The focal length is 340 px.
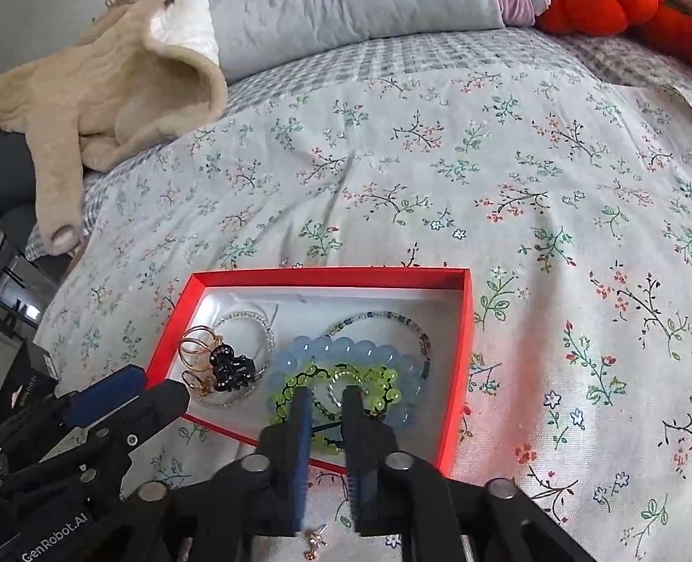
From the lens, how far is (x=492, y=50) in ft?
1.215

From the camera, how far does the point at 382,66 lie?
405 millimetres

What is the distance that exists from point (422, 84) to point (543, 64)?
17.1 cm

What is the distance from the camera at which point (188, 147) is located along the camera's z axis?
0.455 m

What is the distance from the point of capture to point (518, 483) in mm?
124

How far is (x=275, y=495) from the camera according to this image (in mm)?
64

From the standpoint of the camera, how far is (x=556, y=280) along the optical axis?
0.179 m

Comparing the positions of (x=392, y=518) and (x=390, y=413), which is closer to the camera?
(x=392, y=518)

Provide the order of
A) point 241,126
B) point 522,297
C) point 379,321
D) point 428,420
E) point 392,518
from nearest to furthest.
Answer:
1. point 392,518
2. point 428,420
3. point 379,321
4. point 522,297
5. point 241,126

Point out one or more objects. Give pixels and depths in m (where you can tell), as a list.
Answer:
- green bracelet [381, 380]
- box [332, 276]: 0.175 m

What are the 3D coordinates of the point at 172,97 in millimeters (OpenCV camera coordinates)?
(-391, -437, 623)

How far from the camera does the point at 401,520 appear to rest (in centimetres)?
5.9

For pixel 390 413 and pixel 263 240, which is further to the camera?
pixel 263 240

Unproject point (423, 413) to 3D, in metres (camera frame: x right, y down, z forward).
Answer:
(0.032, 0.053, 0.127)

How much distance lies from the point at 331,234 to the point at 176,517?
0.231 m

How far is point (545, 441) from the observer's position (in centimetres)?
13.2

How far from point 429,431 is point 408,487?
2.32 inches

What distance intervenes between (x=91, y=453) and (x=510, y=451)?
0.194m
